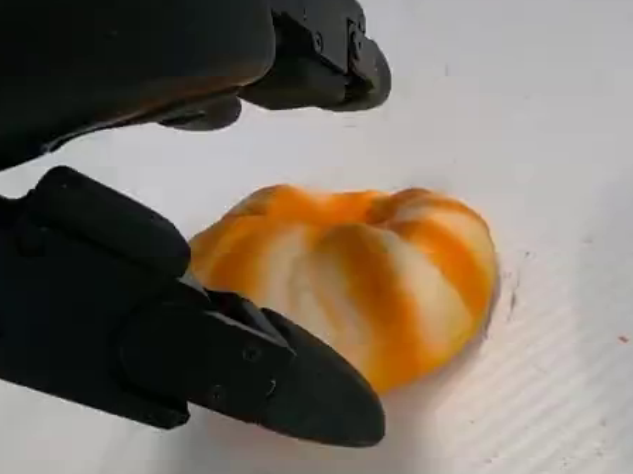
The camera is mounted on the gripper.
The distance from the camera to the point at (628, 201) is 21.2 centimeters.
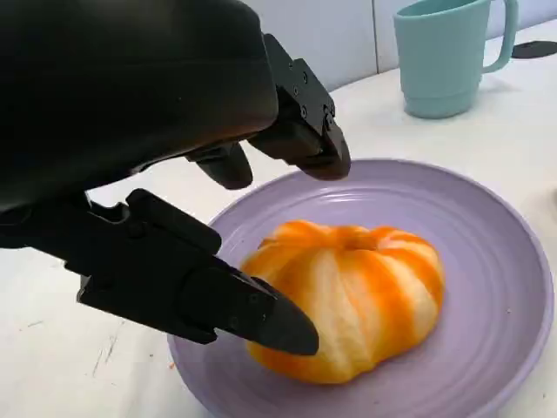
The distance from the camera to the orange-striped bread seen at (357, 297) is 14.7 centimeters.
